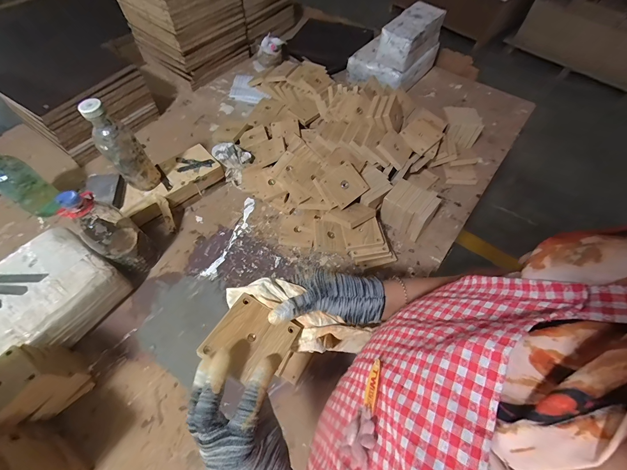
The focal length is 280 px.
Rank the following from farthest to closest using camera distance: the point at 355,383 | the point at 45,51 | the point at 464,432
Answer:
the point at 45,51 → the point at 355,383 → the point at 464,432

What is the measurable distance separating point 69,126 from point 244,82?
0.577 m

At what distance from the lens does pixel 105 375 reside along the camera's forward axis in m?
0.542

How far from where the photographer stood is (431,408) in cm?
16.2

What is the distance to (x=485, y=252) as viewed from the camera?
165.2cm

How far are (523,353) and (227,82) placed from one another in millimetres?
1178

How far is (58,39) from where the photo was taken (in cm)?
64.0

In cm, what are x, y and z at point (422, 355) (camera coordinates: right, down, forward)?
(7.2, 7.9, 18.5)

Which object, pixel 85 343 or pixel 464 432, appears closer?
pixel 464 432

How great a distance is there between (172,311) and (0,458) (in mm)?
294

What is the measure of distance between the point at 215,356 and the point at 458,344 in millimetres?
218

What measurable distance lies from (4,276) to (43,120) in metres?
0.394

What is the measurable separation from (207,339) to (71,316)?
0.411m

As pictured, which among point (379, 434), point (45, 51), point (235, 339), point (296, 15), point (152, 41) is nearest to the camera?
point (379, 434)

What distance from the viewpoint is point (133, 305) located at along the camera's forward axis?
2.001 feet

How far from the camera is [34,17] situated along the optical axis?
0.612 m

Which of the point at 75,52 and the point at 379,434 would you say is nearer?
the point at 379,434

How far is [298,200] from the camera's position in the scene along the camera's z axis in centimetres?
68.3

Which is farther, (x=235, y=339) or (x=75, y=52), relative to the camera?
(x=75, y=52)

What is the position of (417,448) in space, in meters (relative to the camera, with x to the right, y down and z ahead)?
(0.057, 0.117, 0.154)

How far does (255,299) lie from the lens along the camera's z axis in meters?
0.346

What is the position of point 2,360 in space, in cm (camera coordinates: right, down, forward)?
(-47.0, 18.9, 42.5)

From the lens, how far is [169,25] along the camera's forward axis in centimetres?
85.4
